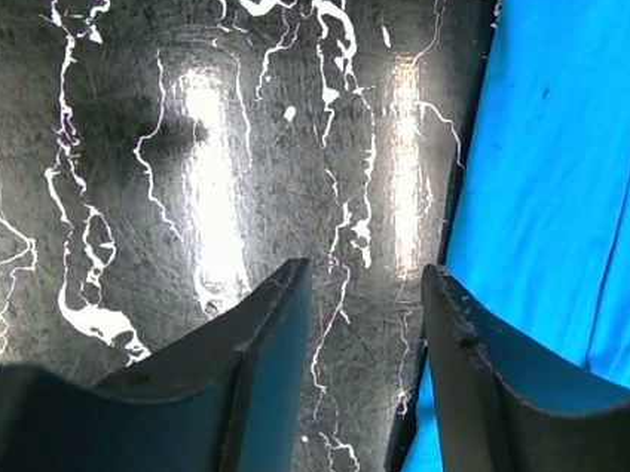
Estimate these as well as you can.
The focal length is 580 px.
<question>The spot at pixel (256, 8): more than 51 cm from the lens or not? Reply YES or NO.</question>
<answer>NO.</answer>
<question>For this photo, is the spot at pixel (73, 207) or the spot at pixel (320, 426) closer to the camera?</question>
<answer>The spot at pixel (73, 207).</answer>
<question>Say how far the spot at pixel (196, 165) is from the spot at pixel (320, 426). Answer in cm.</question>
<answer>16.1 cm.</answer>
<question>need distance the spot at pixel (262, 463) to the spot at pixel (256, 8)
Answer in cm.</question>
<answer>19.9 cm.</answer>
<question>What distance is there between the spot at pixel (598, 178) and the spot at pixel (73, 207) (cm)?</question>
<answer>29.1 cm.</answer>
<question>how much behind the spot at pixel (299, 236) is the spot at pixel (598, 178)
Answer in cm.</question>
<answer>6.0 cm.</answer>
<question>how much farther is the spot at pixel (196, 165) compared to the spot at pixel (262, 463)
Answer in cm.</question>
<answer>16.0 cm.</answer>
